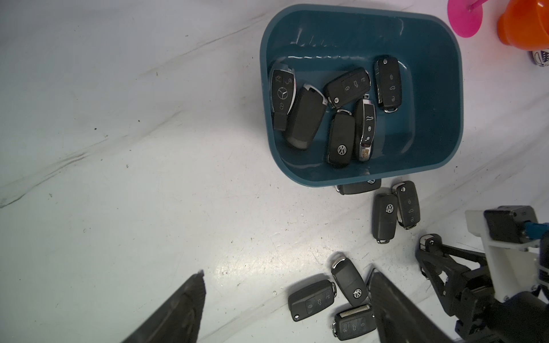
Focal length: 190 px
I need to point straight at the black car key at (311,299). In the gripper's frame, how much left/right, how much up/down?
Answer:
The gripper should go 0.043 m to the right and 0.167 m down.
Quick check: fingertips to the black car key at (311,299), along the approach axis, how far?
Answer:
Looks like 0.092 m.
